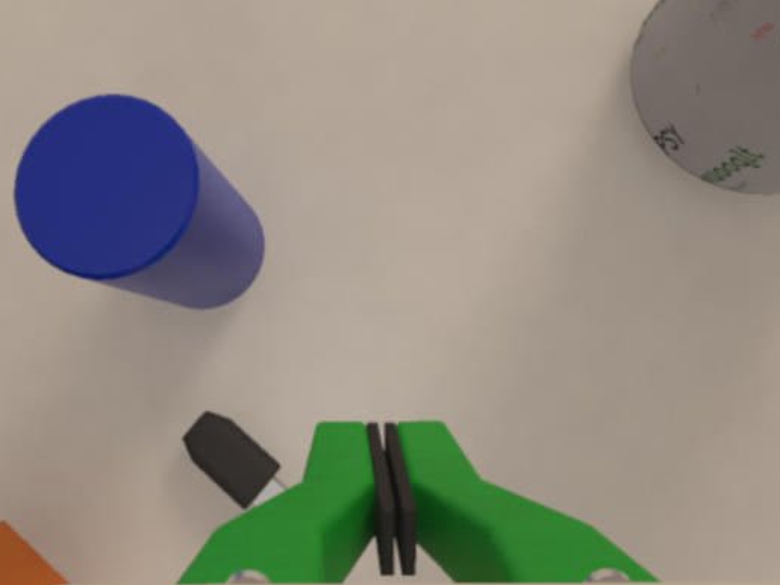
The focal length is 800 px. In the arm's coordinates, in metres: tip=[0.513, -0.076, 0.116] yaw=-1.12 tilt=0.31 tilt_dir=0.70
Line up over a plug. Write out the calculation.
Plug: pixel (232, 459)
Where the gripper would land: (382, 416)
Gap right in the image ≈ -0.039 m
Gap up in the image ≈ -0.010 m
Image right, in the arm's axes = (cos(yaw), sin(yaw)) = (cos(-1.12), sin(-1.12)) = (0.436, -0.900)
Image up, in the arm's axes = (-sin(yaw), cos(yaw)) = (0.900, 0.436)
Move = gap right × image right + gap up × image up = -0.039 × (0.436, -0.900) + (-0.010) × (0.900, 0.436) = (-0.026, 0.031) m
New position = tip + move = (0.513, -0.076) + (-0.026, 0.031) = (0.487, -0.045) m
Distance to move = √((-0.026)² + 0.031²) = 0.040 m
Already lined up (within 0.02 m)? 0.040 ≥ 0.02, so no
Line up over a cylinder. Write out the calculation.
Cylinder: pixel (135, 205)
Where the gripper would land: (382, 416)
Gap right in the image ≈ -0.044 m
Gap up in the image ≈ 0.042 m
Image right, in the arm's axes = (cos(yaw), sin(yaw)) = (cos(-1.12), sin(-1.12)) = (0.436, -0.900)
Image up, in the arm's axes = (-sin(yaw), cos(yaw)) = (0.900, 0.436)
Move = gap right × image right + gap up × image up = -0.044 × (0.436, -0.900) + 0.042 × (0.900, 0.436) = (0.019, 0.058) m
New position = tip + move = (0.513, -0.076) + (0.019, 0.058) = (0.532, -0.018) m
Distance to move = √(0.019² + 0.058²) = 0.061 m
Already lined up (within 0.02 m)? 0.061 ≥ 0.02, so no
